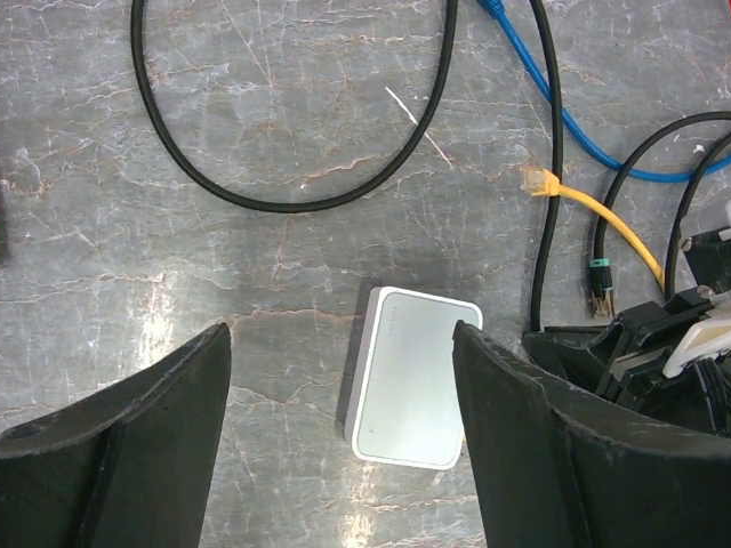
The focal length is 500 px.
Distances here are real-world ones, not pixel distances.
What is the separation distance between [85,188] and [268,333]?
0.13m

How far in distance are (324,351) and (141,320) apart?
11.0 cm

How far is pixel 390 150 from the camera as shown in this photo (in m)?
0.32

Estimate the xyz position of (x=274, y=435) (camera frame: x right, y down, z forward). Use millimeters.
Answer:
(-55, 98, 298)

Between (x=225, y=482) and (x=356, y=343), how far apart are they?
0.374ft

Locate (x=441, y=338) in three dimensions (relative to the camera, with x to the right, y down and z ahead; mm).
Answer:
(46, 40, 304)

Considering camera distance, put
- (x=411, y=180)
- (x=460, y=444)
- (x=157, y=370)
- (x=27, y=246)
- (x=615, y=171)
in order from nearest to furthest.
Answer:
(x=157, y=370) → (x=27, y=246) → (x=460, y=444) → (x=411, y=180) → (x=615, y=171)

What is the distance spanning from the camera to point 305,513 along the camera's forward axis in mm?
302

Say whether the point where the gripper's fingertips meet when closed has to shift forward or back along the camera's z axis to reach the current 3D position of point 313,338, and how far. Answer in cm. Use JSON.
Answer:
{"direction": "forward", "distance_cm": 15.8}

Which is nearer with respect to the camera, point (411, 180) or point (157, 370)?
point (157, 370)

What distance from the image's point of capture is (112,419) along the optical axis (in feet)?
0.25

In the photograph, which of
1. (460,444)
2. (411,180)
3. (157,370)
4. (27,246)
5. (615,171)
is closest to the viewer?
(157,370)

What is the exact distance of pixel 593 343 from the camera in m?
0.24

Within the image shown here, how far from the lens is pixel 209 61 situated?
0.30 metres

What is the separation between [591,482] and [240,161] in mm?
273

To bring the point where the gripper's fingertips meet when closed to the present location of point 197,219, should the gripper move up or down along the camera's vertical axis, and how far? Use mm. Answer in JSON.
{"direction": "up", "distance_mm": 51}

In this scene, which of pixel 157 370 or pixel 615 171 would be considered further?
pixel 615 171

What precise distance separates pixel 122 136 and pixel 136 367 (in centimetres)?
13.4

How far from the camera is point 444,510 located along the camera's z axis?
0.33 m

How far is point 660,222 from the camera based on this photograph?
1.241ft

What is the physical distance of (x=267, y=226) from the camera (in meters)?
0.30

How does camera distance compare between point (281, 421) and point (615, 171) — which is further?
point (615, 171)

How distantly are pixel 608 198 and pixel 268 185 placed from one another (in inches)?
9.40

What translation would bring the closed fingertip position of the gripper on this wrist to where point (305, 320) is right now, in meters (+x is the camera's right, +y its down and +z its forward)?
(-0.030, 0.010, 0.157)

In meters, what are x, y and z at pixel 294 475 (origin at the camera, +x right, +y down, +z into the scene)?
(-0.044, 0.124, 0.301)

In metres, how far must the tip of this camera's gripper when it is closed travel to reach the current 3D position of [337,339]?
0.16

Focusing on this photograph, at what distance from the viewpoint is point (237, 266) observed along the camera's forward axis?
29.6cm
